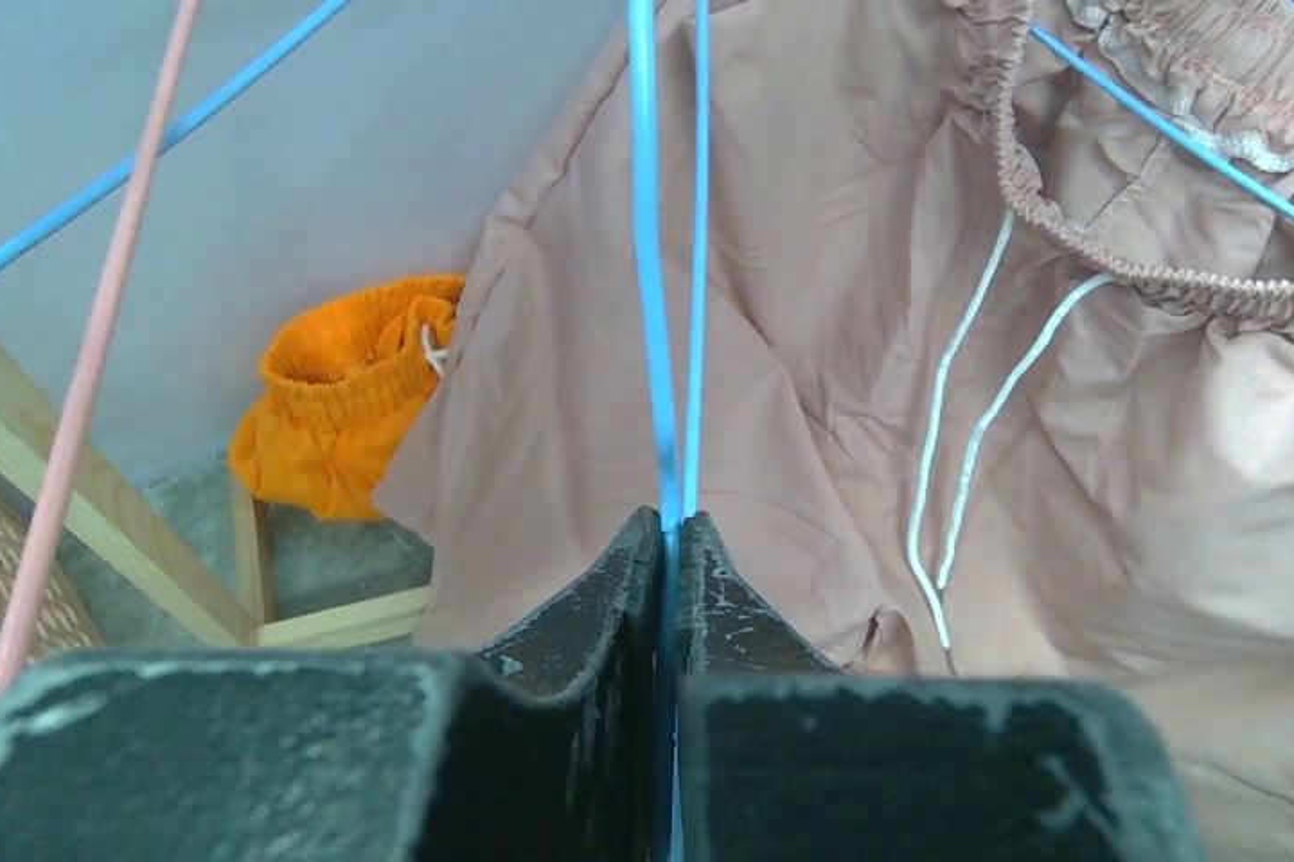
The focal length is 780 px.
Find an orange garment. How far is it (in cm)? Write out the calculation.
Location: (353, 387)
Opposite edges: (301, 507), (380, 284)
Size in pixels = √((380 - 301)² + (507 - 284)²) = 237 px
Physical size ≈ 14.3 cm
Distance from the camera = focal length · physical size / size in pixels = 780 · 14.3 / 237 = 47.1 cm
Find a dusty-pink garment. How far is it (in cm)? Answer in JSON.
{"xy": [1118, 451], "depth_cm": 34.4}
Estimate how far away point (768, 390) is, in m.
0.413
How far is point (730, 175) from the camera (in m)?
0.338
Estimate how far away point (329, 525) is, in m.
0.483
